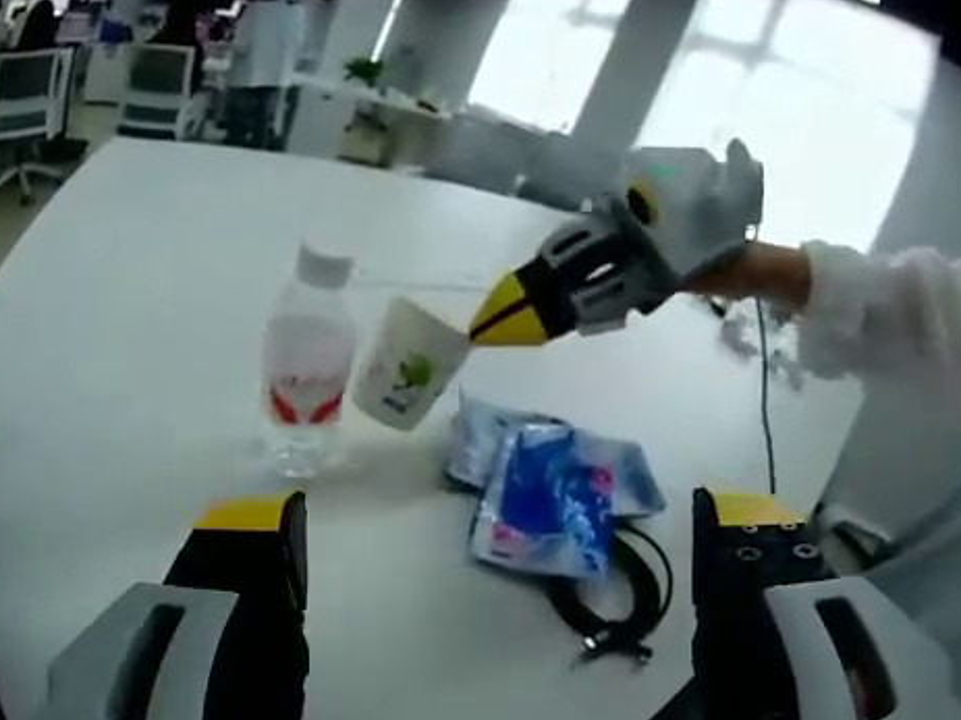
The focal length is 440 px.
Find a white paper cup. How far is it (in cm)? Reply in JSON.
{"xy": [416, 357], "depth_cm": 28.1}
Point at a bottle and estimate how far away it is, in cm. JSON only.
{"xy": [310, 330], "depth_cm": 23.2}
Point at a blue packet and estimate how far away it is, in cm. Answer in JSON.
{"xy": [546, 507], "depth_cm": 31.1}
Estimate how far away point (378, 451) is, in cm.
34.5
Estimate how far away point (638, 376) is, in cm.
63.8
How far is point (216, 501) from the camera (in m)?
0.240
